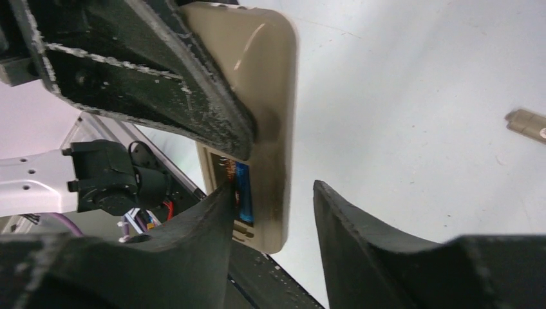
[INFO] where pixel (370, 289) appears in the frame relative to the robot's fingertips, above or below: below
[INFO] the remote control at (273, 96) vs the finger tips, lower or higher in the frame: higher
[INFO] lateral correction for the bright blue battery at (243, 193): left
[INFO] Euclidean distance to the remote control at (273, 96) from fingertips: 6 centimeters
